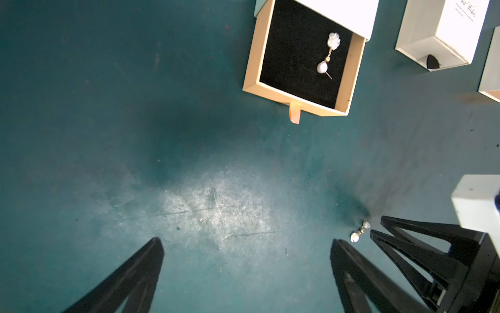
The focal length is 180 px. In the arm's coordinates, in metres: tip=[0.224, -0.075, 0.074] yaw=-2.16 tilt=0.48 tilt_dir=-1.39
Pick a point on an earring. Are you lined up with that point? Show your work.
Earring: pixel (334, 38)
Going straight down, the gripper lands at: (222, 202)
Error right in the picture ≈ 0.090 m
Error up in the picture ≈ 0.130 m
Picture right, in the arm's axes = (cos(yaw), sin(yaw)) = (cos(-2.16), sin(-2.16)) = (-0.556, -0.831)
Picture up, in the arm's axes = (-sin(yaw), cos(yaw)) = (0.831, -0.556)
Move = error right * picture right + error up * picture up = 0.090 * (-0.556, -0.831) + 0.130 * (0.831, -0.556) = (0.058, -0.147) m
New position = tip + move = (0.224, -0.075) + (0.058, -0.147) = (0.282, -0.222) m
Length of the move = sqrt(0.058^2 + (-0.147)^2) = 0.158 m
Lined up (within 0.02 m)? 0.158 >= 0.02, so no
